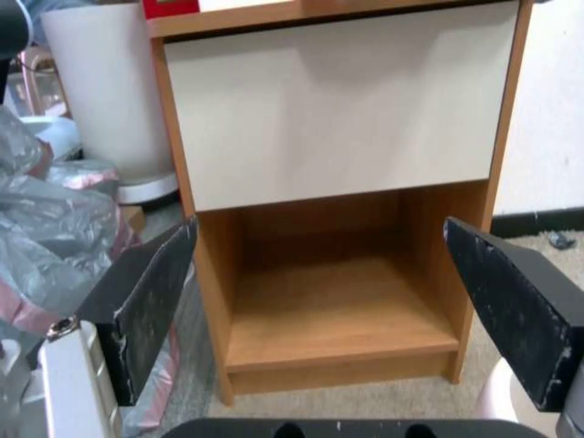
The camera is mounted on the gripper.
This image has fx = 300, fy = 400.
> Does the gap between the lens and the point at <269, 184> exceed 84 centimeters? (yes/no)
No.
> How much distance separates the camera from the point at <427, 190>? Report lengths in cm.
55.5 centimeters.
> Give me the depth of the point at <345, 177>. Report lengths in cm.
35.6 centimeters.
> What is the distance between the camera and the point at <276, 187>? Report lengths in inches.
14.0 inches.
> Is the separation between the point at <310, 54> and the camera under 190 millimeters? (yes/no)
No.
